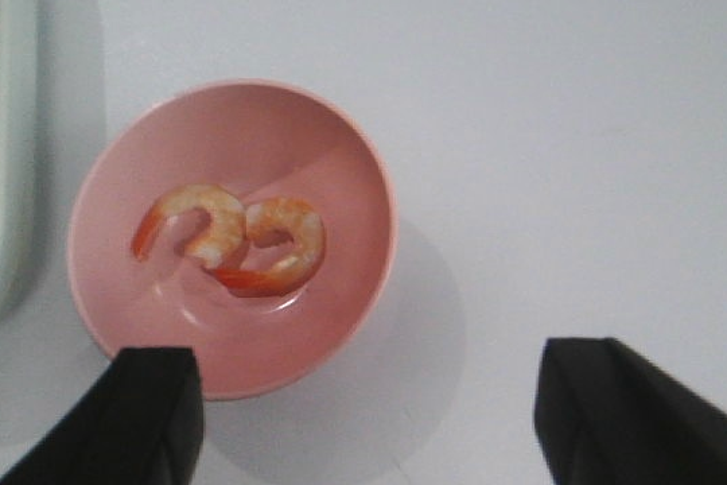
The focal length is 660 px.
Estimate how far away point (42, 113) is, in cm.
35.4
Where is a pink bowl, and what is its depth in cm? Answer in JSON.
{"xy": [263, 139], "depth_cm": 30.2}
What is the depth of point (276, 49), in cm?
35.7
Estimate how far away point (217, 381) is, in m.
0.258
